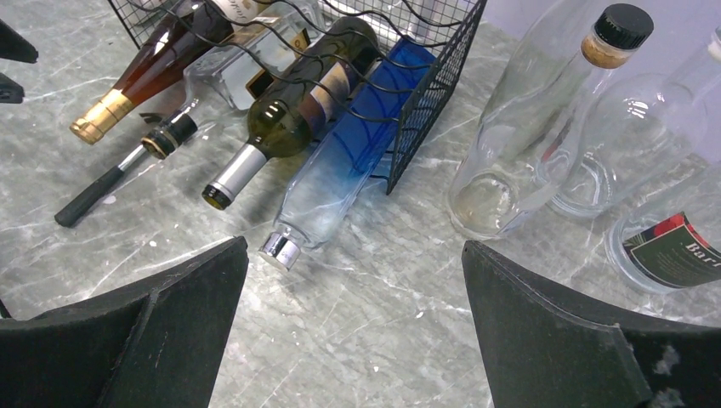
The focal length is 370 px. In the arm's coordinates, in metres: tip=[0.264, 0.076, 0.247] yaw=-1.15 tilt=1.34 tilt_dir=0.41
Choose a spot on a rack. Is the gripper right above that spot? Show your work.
Rack: pixel (431, 20)
Where the gripper would land: (347, 332)
Error right in the picture ≈ 0.091 m
Error up in the picture ≈ 0.348 m
Picture right, in the arm's axes = (cos(yaw), sin(yaw)) = (cos(-1.15), sin(-1.15)) = (0.408, -0.913)
Picture up, in the arm's axes = (-sin(yaw), cos(yaw)) = (0.913, 0.408)
Move = error right × picture right + error up × picture up = 0.091 × (0.408, -0.913) + 0.348 × (0.913, 0.408) = (0.355, 0.059) m
New position = tip + move = (0.264, 0.076) + (0.355, 0.059) = (0.619, 0.135) m
Length of the move = √(0.355² + 0.059²) = 0.360 m
Lined up (within 0.02 m)? 0.360 ≥ 0.02, so no
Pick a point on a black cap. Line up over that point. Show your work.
Black cap: pixel (624, 25)
Where the gripper would land: (347, 332)
Error right in the picture ≈ 0.149 m
Error up in the picture ≈ 0.132 m
Picture right, in the arm's axes = (cos(yaw), sin(yaw)) = (cos(-1.15), sin(-1.15)) = (0.408, -0.913)
Picture up, in the arm's axes = (-sin(yaw), cos(yaw)) = (0.913, 0.408)
Move = error right × picture right + error up × picture up = 0.149 × (0.408, -0.913) + 0.132 × (0.913, 0.408) = (0.181, -0.082) m
New position = tip + move = (0.264, 0.076) + (0.181, -0.082) = (0.445, -0.006) m
Length of the move = √(0.181² + (-0.082)²) = 0.199 m
Lined up before moving (within 0.02 m)? 0.199 ≥ 0.02, so no
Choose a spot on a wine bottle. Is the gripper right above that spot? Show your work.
Wine bottle: pixel (292, 112)
Where the gripper would land: (347, 332)
Error right in the picture ≈ -0.064 m
Error up in the picture ≈ 0.209 m
Picture right, in the arm's axes = (cos(yaw), sin(yaw)) = (cos(-1.15), sin(-1.15)) = (0.408, -0.913)
Picture up, in the arm's axes = (-sin(yaw), cos(yaw)) = (0.913, 0.408)
Move = error right × picture right + error up × picture up = -0.064 × (0.408, -0.913) + 0.209 × (0.913, 0.408) = (0.165, 0.144) m
New position = tip + move = (0.264, 0.076) + (0.165, 0.144) = (0.429, 0.220) m
Length of the move = √(0.165² + 0.144²) = 0.219 m
Lined up (within 0.02 m)? 0.219 ≥ 0.02, so no
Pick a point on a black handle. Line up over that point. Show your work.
Black handle: pixel (93, 193)
Where the gripper would land: (347, 332)
Error right in the picture ≈ -0.283 m
Error up in the picture ≈ 0.140 m
Picture right, in the arm's axes = (cos(yaw), sin(yaw)) = (cos(-1.15), sin(-1.15)) = (0.408, -0.913)
Picture up, in the arm's axes = (-sin(yaw), cos(yaw)) = (0.913, 0.408)
Move = error right × picture right + error up × picture up = -0.283 × (0.408, -0.913) + 0.140 × (0.913, 0.408) = (0.012, 0.315) m
New position = tip + move = (0.264, 0.076) + (0.012, 0.315) = (0.276, 0.391) m
Length of the move = √(0.012² + 0.315²) = 0.315 m
Lined up before moving (within 0.02 m)? 0.315 ≥ 0.02, so no
